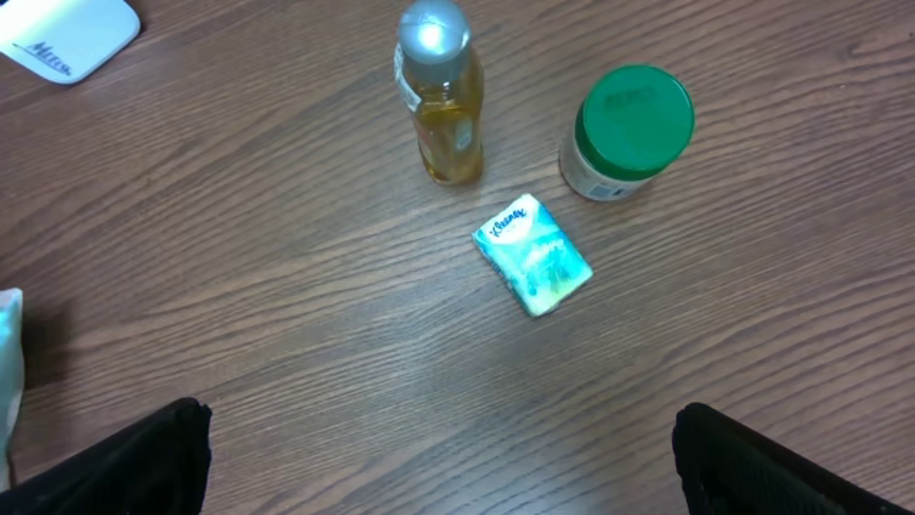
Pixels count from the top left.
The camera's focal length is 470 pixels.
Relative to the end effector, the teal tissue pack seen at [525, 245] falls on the right.
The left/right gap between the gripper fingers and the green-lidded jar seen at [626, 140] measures ten centimetres right.
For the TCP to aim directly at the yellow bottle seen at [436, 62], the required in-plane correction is one centimetre left and six centimetres up.
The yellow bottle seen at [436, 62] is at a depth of twenty centimetres.
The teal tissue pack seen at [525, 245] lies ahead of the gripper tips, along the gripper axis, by twenty-two centimetres.
